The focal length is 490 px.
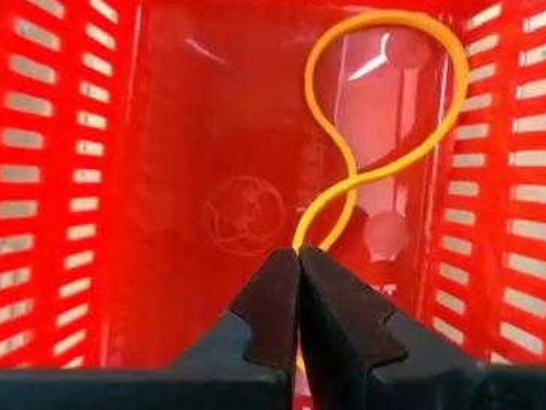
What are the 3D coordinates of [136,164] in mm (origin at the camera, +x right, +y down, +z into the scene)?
(-37, -11, 133)

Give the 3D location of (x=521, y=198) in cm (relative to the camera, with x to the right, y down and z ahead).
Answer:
(5.1, -0.1, 10.3)

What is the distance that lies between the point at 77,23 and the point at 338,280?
8.0cm

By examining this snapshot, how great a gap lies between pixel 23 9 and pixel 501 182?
0.105 metres

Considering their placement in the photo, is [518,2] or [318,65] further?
[318,65]

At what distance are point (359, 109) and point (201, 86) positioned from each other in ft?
0.142

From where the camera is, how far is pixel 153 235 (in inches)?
5.29

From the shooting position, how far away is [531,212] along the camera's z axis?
0.100 metres

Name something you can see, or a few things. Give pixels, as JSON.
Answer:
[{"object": "thin yellow-orange rubber band", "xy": [389, 106]}]

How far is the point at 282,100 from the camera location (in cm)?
13.2

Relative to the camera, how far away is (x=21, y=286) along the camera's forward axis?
0.100 m

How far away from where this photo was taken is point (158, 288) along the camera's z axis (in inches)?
5.34

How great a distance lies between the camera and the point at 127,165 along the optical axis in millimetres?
132

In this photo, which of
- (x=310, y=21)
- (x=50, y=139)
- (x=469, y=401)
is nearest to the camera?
(x=469, y=401)

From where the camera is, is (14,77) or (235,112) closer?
(14,77)

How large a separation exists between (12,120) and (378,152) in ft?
0.293

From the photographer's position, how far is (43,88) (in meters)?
0.098

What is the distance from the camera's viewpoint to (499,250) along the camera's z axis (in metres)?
0.108
